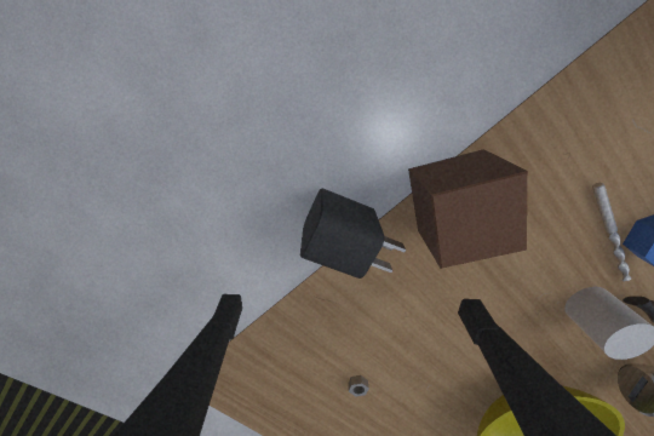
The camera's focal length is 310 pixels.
Prompt: what's the side-to-side gap from the fingers to the nut @ (357, 385)
Response: Right 12 millimetres.

Prompt: What move do the gripper fingers need, in their own frame, to reach the cylinder?
A. left 141 millimetres, then down 21 millimetres, then forward 9 millimetres
B. right 141 millimetres, then up 21 millimetres, then forward 9 millimetres
C. left 141 millimetres, then up 21 millimetres, then forward 9 millimetres
D. right 141 millimetres, then down 21 millimetres, then forward 9 millimetres
Response: D

Prompt: Distance from the end of the fingers to the drill bit @ (611, 227), please.
A. 518 millimetres
B. 145 millimetres
C. 76 millimetres
D. 274 millimetres
Response: B

Prompt: Estimate the sideways and vertical offset of the plug from the gripper's line of sight.
A. left 4 millimetres, then down 38 millimetres
B. left 4 millimetres, then up 38 millimetres
Response: B

Prompt: Do we move right or left to line up with the block?
A. right
B. left
Response: A

Prompt: How big is the gap between the gripper tips and the spot at (472, 17)?
A. 595 millimetres
B. 1250 millimetres
C. 283 millimetres
D. 135 millimetres
Response: D

